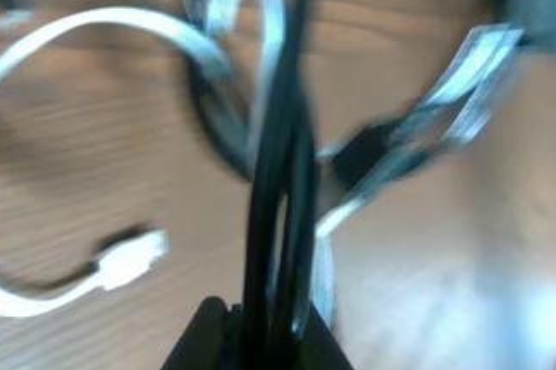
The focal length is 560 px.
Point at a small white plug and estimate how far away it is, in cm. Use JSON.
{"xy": [126, 259], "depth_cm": 22.1}
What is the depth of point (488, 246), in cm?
49.2
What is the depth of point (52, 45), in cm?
20.5
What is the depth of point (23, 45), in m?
0.197
